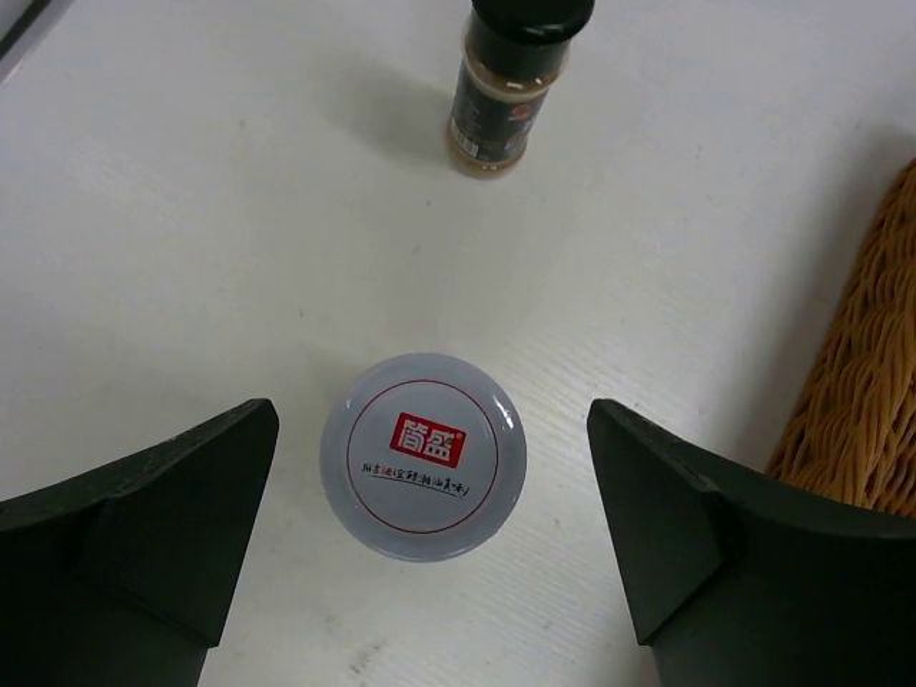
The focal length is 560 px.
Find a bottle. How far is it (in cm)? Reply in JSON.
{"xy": [517, 39], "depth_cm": 17.8}
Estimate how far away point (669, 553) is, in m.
0.095
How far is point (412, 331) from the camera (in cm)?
26.4
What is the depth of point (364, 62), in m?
0.281
